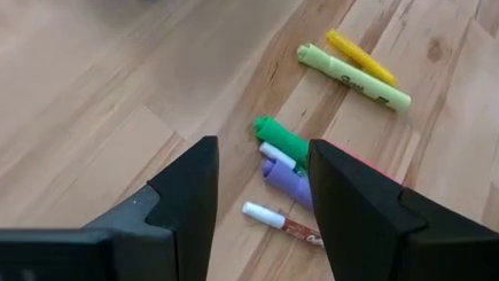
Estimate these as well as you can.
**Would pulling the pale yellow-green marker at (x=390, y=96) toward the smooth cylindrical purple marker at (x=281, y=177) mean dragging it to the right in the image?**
No

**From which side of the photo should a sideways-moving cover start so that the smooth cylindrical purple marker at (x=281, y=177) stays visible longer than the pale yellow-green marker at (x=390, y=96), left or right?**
Right

